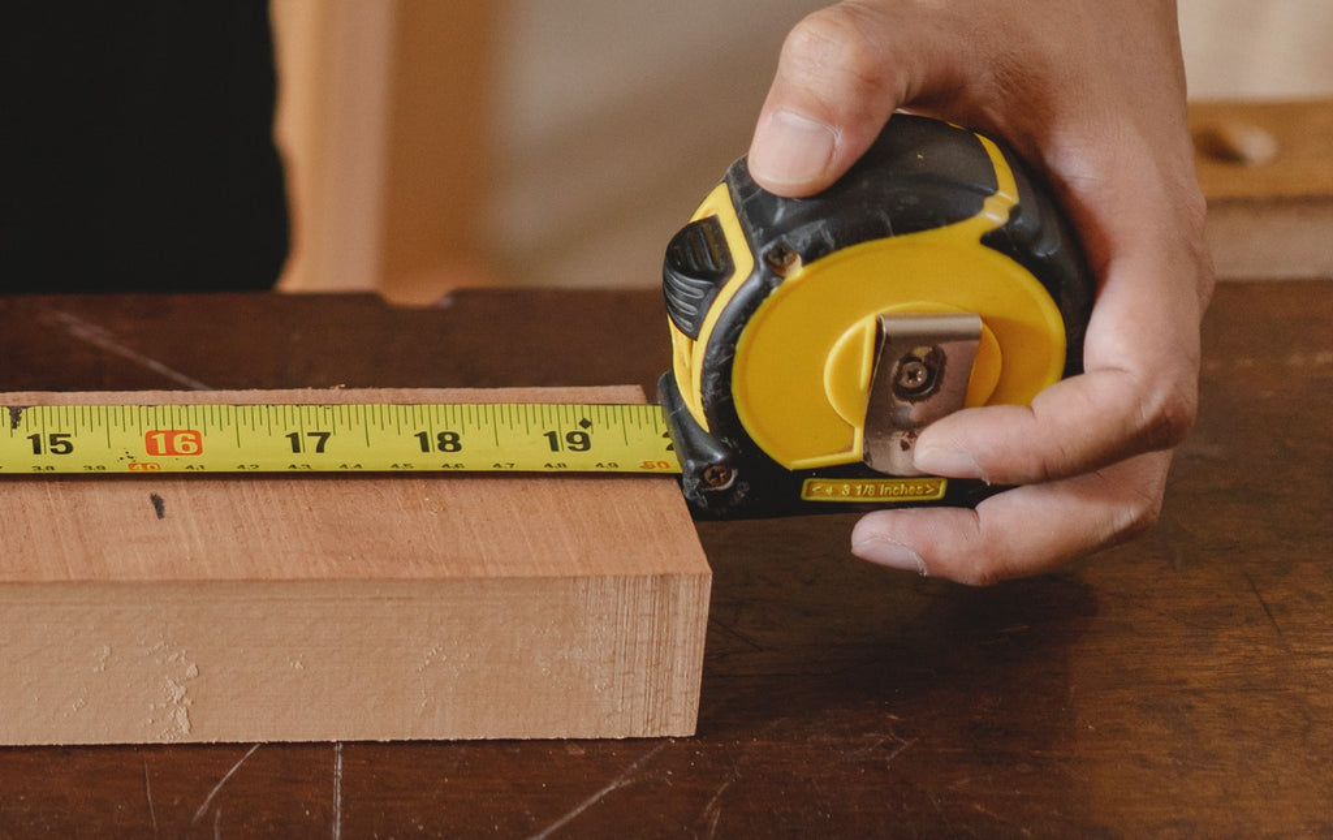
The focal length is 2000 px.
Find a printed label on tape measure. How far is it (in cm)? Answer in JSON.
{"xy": [874, 490], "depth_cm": 38.1}
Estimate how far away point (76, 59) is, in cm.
54.8
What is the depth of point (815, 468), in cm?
37.7
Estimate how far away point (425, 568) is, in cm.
35.1
